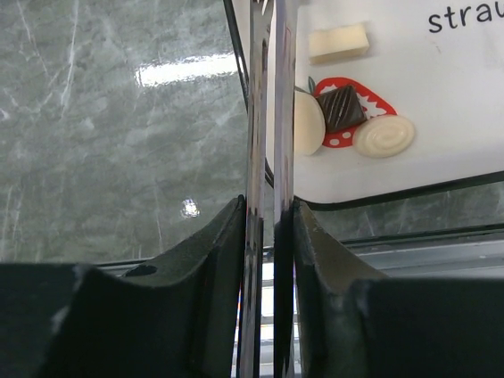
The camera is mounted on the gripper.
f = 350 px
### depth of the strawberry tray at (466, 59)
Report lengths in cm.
It's roughly 22.0 cm from the lens.

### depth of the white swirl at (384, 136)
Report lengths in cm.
It's roughly 22.2 cm from the lens.

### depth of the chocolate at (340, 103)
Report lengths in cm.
It's roughly 21.8 cm from the lens.

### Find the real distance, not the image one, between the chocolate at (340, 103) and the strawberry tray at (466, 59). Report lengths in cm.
They're about 8.6 cm apart.

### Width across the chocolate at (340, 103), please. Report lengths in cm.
The chocolate at (340, 103): about 2.3 cm.

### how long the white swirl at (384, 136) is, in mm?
38 mm or so.

